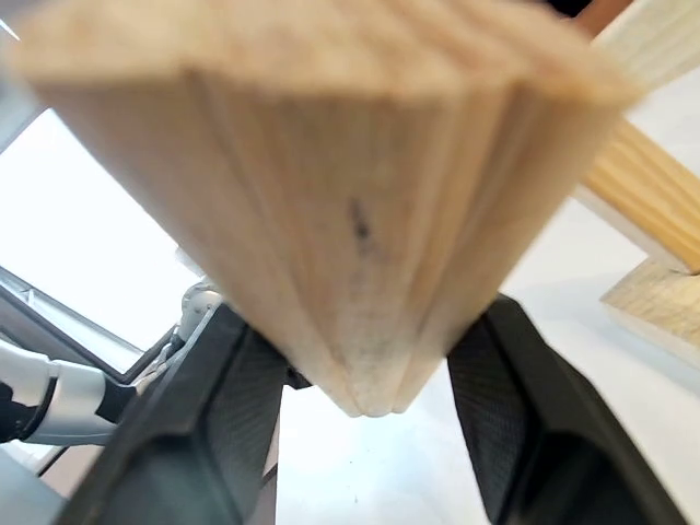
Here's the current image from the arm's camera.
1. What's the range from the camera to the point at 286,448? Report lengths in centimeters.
38.7 centimeters
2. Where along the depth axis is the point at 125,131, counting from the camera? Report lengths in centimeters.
4.7 centimeters
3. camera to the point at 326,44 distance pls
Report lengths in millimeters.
49 millimeters
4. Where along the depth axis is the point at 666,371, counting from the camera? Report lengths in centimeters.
16.6 centimeters
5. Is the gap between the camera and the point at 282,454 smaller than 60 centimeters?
yes
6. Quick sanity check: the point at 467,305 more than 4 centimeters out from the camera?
yes
